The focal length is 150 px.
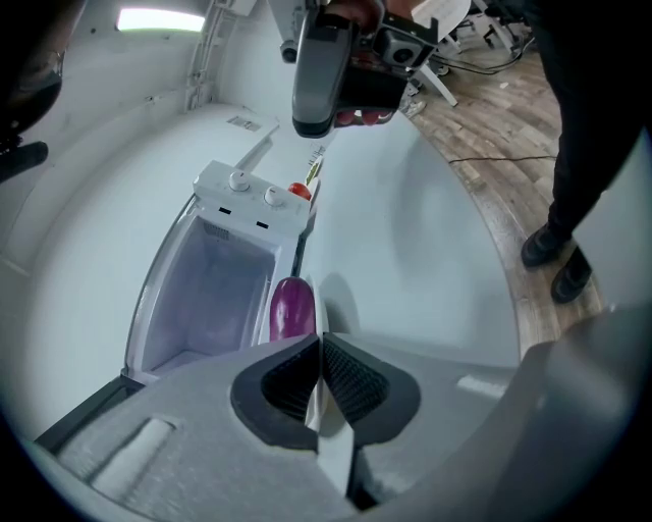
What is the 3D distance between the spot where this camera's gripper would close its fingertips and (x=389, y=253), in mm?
78

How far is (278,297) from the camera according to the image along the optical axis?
0.148 meters

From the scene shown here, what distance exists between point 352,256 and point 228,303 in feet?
1.447

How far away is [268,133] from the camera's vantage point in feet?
7.277

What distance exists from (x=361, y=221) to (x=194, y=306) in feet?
1.537

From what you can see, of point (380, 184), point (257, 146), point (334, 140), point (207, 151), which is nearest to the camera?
point (380, 184)

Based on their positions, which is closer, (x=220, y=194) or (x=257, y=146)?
(x=220, y=194)

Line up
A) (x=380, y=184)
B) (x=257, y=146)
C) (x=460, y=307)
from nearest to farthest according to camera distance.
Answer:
(x=460, y=307) → (x=380, y=184) → (x=257, y=146)

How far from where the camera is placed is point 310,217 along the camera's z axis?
38.2cm

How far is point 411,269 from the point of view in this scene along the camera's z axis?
10.1cm

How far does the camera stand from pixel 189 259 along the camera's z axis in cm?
25.7

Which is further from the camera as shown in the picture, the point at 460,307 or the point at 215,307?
the point at 215,307

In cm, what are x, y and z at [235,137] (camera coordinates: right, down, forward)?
(-132.1, -185.8, 177.5)

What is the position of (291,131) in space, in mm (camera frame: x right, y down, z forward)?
(-682, -2810, 2745)

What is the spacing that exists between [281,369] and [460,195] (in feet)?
0.484

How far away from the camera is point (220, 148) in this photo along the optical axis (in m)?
1.546

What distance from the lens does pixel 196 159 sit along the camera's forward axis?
129.8 cm

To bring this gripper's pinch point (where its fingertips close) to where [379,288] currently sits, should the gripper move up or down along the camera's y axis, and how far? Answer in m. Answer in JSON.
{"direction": "up", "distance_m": 0.030}

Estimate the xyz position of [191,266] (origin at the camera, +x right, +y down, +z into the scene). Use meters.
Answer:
(-0.285, 0.015, 0.272)

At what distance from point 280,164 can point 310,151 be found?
102.7 centimetres

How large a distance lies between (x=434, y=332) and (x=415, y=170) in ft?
0.447

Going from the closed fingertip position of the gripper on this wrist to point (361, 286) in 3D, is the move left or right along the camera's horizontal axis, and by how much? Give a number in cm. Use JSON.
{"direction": "right", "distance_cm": 2.8}

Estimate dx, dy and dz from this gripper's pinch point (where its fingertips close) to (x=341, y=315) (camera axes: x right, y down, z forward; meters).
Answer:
(0.011, 0.005, 0.045)

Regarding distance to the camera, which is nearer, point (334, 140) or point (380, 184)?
point (380, 184)

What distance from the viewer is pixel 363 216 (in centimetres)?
17.7

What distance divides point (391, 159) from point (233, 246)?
1.111 feet

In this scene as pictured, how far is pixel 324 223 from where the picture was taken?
284 millimetres
